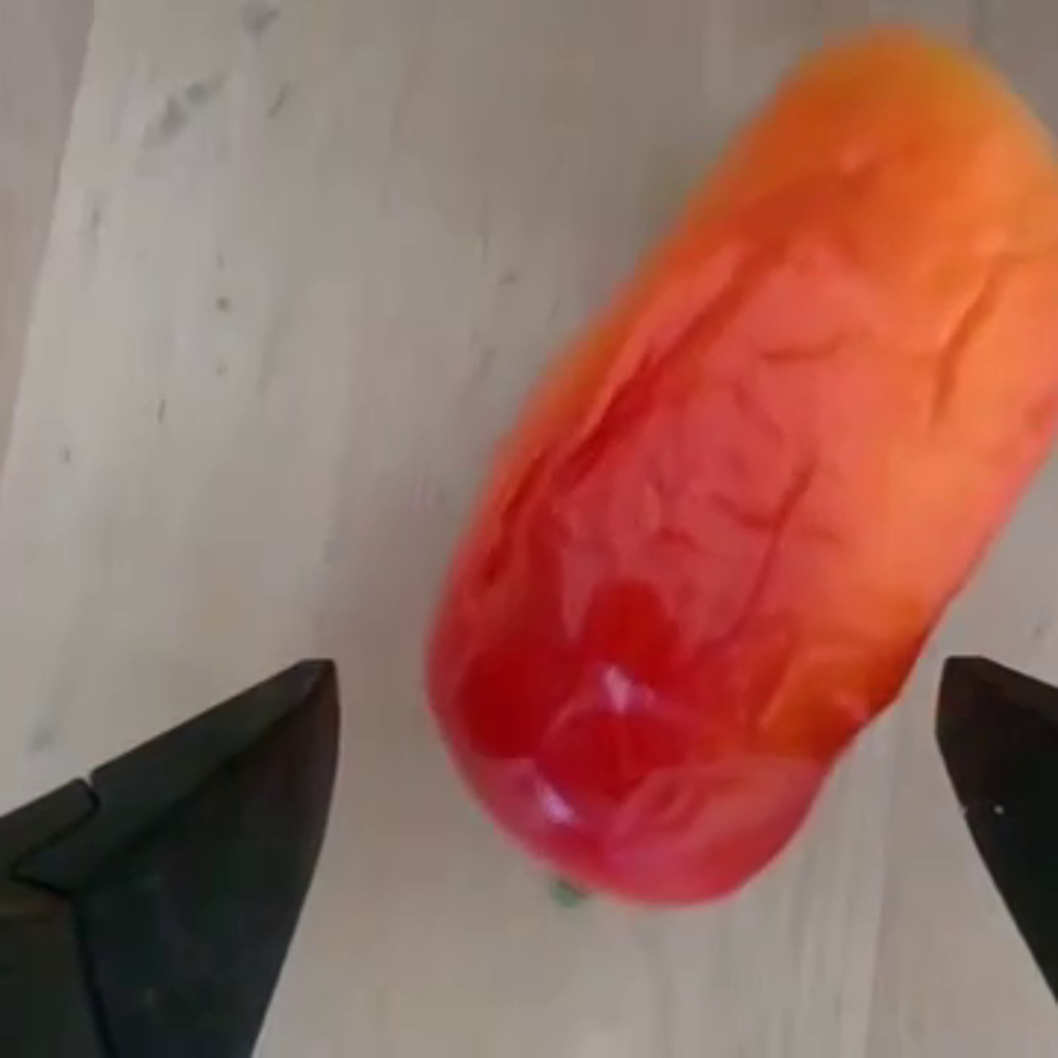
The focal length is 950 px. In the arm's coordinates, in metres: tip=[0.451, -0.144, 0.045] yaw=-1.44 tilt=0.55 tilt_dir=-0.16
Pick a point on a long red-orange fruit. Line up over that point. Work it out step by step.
Long red-orange fruit: at (762, 486)
Spot straight below the gripper: (635, 696)
Error right in the image ≈ 0.010 m
Error up in the image ≈ 0.022 m
Image right, in the arm's axes = (cos(yaw), sin(yaw)) = (cos(-1.44), sin(-1.44)) = (0.130, -0.991)
Image up, in the arm's axes = (-sin(yaw), cos(yaw)) = (0.991, 0.130)
Move = error right · image right + error up · image up = 0.010 · (0.130, -0.991) + 0.022 · (0.991, 0.130) = (0.023, -0.007) m
New position = tip + move = (0.451, -0.144) + (0.023, -0.007) = (0.474, -0.151) m
Distance to move = √(0.023² + (-0.007)²) = 0.024 m
Already lined up (within 0.02 m)? 0.024 ≥ 0.02, so no
